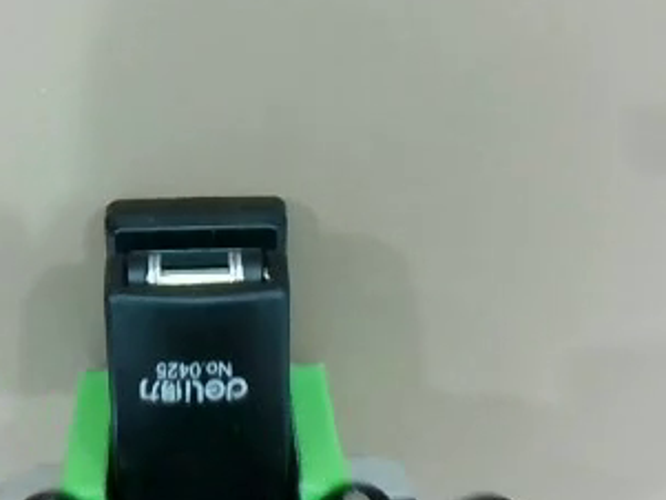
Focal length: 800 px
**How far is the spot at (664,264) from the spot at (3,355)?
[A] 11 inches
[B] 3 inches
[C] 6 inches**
[C]

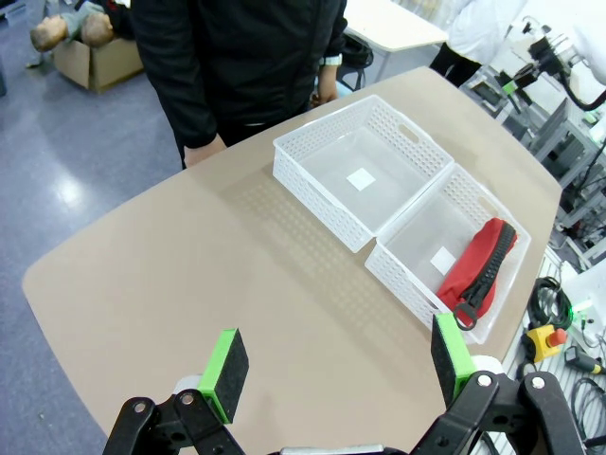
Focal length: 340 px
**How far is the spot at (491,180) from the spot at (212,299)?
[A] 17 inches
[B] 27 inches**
[B]

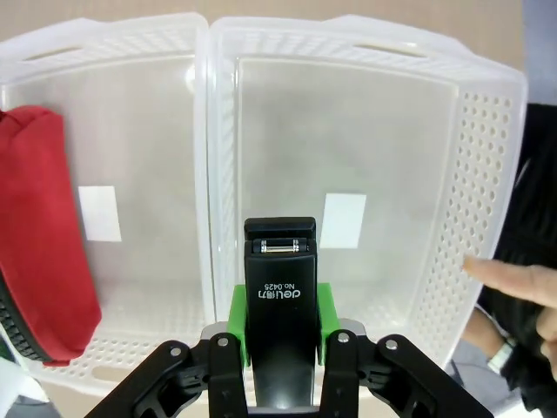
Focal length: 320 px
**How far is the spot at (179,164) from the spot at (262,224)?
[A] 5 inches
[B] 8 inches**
[A]

